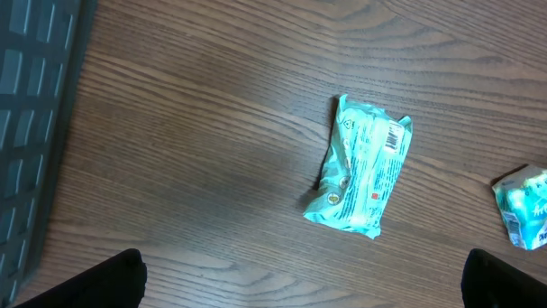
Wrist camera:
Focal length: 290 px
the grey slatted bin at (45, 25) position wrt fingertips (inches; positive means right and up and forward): [-6.3, 2.7, 5.4]
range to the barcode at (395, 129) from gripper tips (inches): 8.4
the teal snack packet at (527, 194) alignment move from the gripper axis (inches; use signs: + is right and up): [9.3, -3.2]
